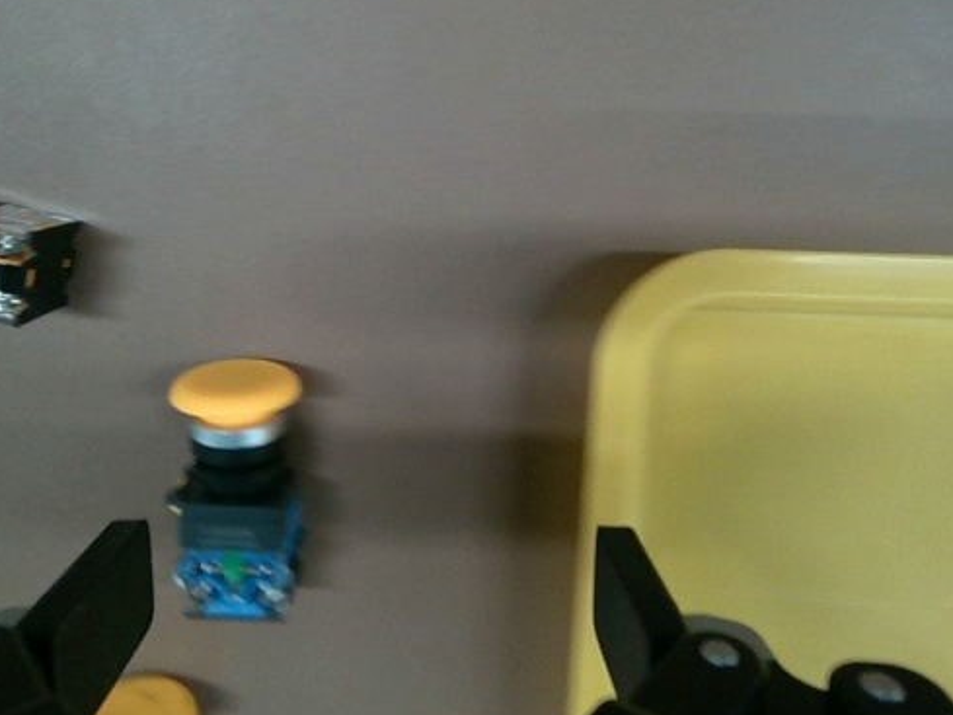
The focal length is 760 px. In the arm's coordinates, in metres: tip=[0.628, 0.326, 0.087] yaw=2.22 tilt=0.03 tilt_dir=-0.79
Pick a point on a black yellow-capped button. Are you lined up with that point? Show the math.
Black yellow-capped button: pixel (234, 486)
Spot straight below the gripper: (405, 415)
Offset right in the image ≈ -0.052 m
Offset up in the image ≈ -0.014 m
Image right, in the arm's axes = (cos(yaw), sin(yaw)) = (cos(2.22), sin(2.22)) = (-0.605, 0.797)
Image up, in the arm's axes = (-sin(yaw), cos(yaw)) = (-0.797, -0.605)
Move = offset right × image right + offset up × image up = -0.052 × (-0.605, 0.797) + (-0.014) × (-0.797, -0.605) = (0.043, -0.033) m
New position = tip + move = (0.628, 0.326) + (0.043, -0.033) = (0.671, 0.293) m
Distance to move = √(0.043² + (-0.033)²) = 0.054 m
Lined up (within 0.02 m)? 0.054 ≥ 0.02, so no
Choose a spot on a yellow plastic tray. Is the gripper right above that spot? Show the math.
Yellow plastic tray: pixel (838, 445)
Spot straight below the gripper: (405, 415)
Offset right in the image ≈ 0.145 m
Offset up in the image ≈ -0.011 m
Image right, in the arm's axes = (cos(yaw), sin(yaw)) = (cos(2.22), sin(2.22)) = (-0.605, 0.797)
Image up, in the arm's axes = (-sin(yaw), cos(yaw)) = (-0.797, -0.605)
Move = offset right × image right + offset up × image up = 0.145 × (-0.605, 0.797) + (-0.011) × (-0.797, -0.605) = (-0.079, 0.122) m
New position = tip + move = (0.628, 0.326) + (-0.079, 0.122) = (0.549, 0.448) m
Distance to move = √((-0.079)² + 0.122²) = 0.145 m
Lined up (within 0.02 m)? 0.145 ≥ 0.02, so no
